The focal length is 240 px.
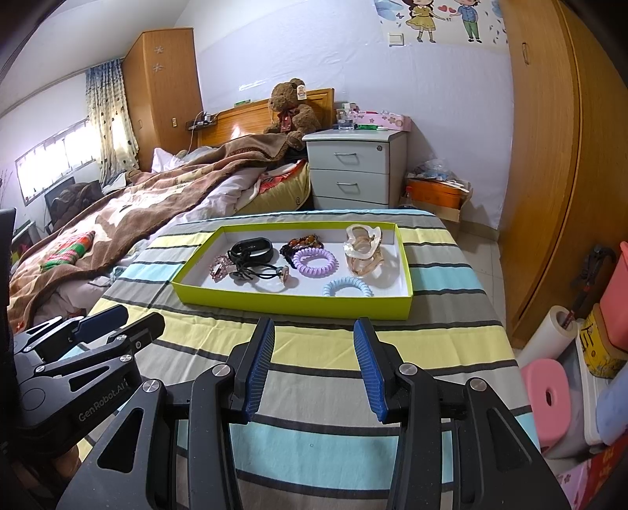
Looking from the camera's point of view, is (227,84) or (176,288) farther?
(227,84)

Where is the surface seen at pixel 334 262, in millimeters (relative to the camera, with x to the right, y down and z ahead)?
(29, -1, 306)

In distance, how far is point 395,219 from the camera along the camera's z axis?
15.79 inches

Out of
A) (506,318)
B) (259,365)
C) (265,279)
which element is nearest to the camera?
(259,365)

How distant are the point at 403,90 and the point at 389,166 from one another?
0.604m

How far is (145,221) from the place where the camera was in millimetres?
667

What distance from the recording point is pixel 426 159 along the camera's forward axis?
1171mm

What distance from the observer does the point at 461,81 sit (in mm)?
816

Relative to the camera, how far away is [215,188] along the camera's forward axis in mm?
815

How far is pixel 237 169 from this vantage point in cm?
89.9

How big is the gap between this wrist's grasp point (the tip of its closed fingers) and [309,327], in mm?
109

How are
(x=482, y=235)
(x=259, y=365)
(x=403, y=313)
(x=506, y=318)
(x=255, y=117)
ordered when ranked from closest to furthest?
(x=259, y=365) → (x=403, y=313) → (x=506, y=318) → (x=482, y=235) → (x=255, y=117)

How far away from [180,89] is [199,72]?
26.8 centimetres

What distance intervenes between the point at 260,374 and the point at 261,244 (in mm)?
288

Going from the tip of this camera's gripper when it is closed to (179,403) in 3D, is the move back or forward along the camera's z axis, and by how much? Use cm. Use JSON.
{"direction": "back", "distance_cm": 6.9}

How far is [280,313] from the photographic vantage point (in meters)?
0.251

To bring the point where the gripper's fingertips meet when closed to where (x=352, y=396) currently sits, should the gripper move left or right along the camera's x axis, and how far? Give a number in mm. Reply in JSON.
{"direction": "right", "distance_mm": 31}

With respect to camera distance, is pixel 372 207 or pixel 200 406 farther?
pixel 372 207

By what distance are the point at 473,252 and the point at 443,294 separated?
43.67 inches

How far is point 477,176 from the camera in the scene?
41.66 inches

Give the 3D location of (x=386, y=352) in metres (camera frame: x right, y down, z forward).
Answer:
(0.029, 0.035, 0.088)

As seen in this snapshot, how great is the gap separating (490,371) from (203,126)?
2.359 meters

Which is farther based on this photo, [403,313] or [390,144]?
[390,144]

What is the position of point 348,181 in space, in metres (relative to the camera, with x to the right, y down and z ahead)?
(0.163, -0.369, 1.031)

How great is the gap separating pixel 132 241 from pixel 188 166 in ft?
3.004

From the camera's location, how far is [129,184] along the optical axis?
1.850 m

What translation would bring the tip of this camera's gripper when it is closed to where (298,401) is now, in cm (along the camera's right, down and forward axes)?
(-1.2, 7.5, 4.3)
